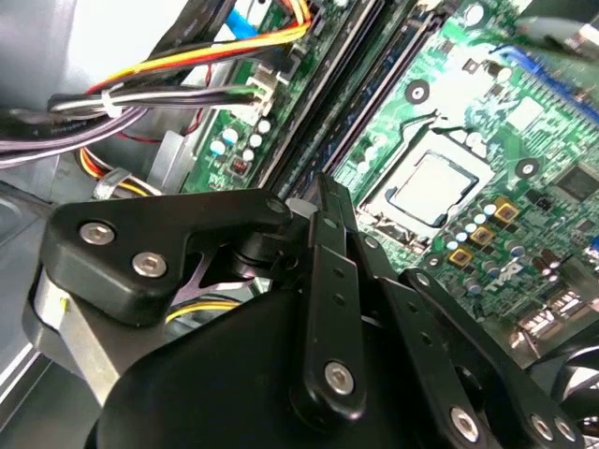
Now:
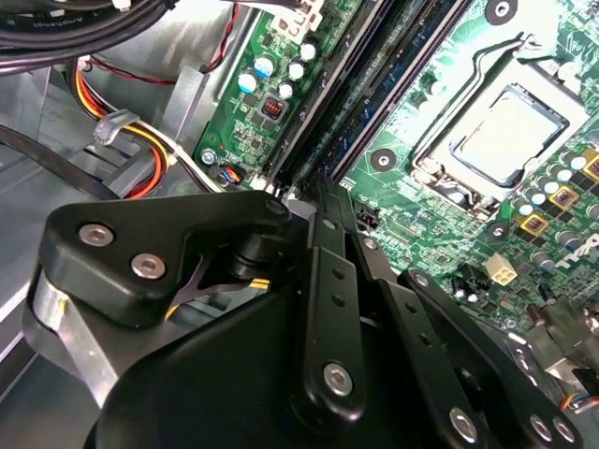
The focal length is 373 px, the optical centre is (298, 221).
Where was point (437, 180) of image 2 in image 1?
[378, 221]
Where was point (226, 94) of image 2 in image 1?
[202, 153]
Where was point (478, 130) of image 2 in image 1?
[407, 183]
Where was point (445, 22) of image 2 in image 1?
[373, 102]
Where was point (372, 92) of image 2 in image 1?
[318, 154]
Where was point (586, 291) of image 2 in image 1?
[513, 309]
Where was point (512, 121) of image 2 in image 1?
[434, 176]
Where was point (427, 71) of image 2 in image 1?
[363, 137]
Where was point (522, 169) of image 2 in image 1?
[446, 214]
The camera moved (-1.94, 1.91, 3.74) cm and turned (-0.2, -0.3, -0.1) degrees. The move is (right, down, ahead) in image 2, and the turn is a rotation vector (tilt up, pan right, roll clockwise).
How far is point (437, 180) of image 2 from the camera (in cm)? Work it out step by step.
Match in image 1: (378, 221)
Lens distortion: small
With the camera's turn undone = (378, 221) rotated by (0.2, 0.3, 0.1) degrees = (380, 220)
Disparity in x = 380 - 437 = -57 px
Pixels from centre = 380 - 298 = 82 px
Depth = (focal length * move right - pixels from centre * move ahead) / disparity = (373 * (-1.94) - 82 * 3.74) / (-57) = (-723.62 - 306.68) / (-57) = -1030.3 / (-57) = 18.1 cm
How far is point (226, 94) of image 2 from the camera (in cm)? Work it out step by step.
Match in image 1: (202, 153)
Lens distortion: small
With the camera's turn undone = (202, 153) rotated by (0.2, 0.3, 0.1) degrees = (204, 152)
Disparity in y = 152 - 94 = 58 px
Pixels from centre = 152 - 221 = -69 px
Depth = (focal length * move down - pixels from centre * move ahead) / disparity = (373 * 1.91 - (-69) * 3.74) / 58 = (712.43 - (-258.06)) / 58 = 970.49 / 58 = 16.7 cm
